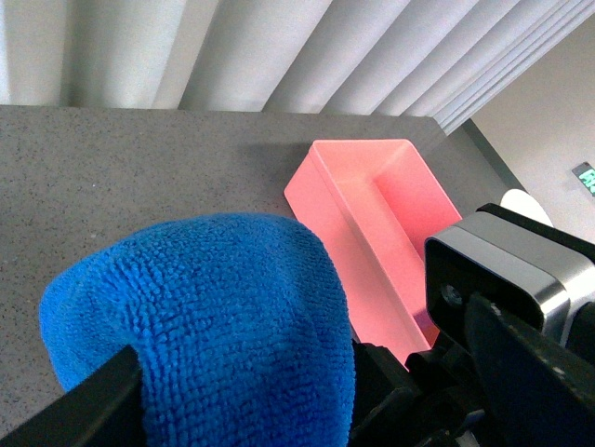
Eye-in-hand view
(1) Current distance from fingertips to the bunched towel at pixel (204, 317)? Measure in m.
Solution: About 0.04 m
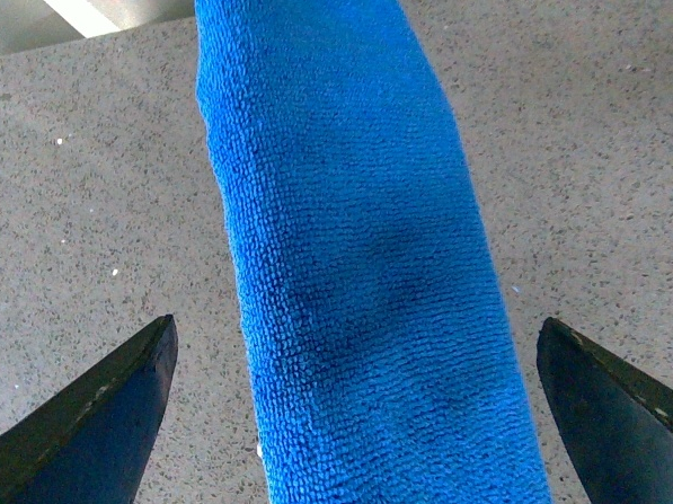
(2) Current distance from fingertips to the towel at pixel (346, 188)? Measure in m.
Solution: About 0.06 m
